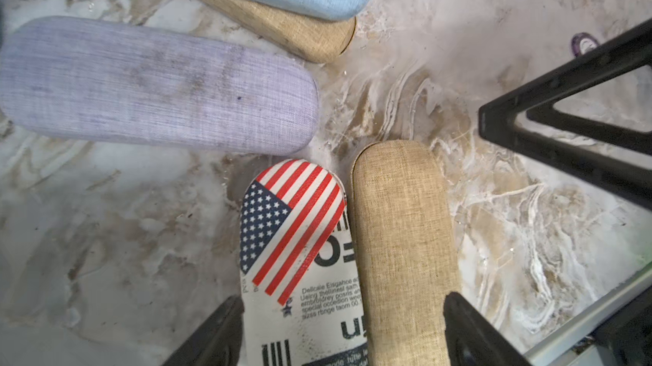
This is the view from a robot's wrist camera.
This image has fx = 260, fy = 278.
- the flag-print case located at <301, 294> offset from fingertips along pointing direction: 27 millimetres
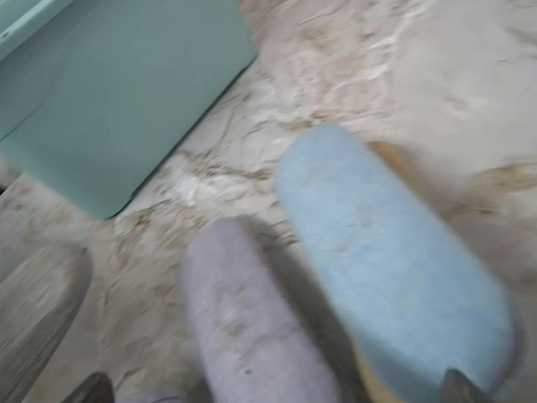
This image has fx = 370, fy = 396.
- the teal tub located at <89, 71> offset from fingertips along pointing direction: 260 millimetres
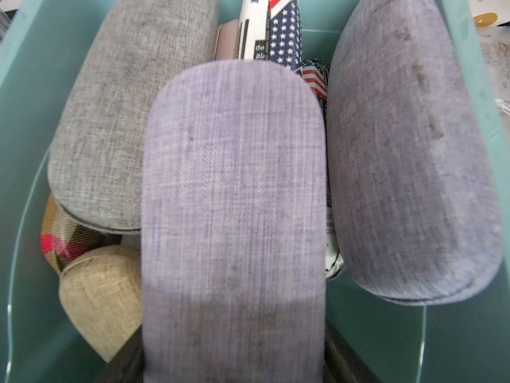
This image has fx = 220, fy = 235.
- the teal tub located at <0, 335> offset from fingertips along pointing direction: 6 millimetres
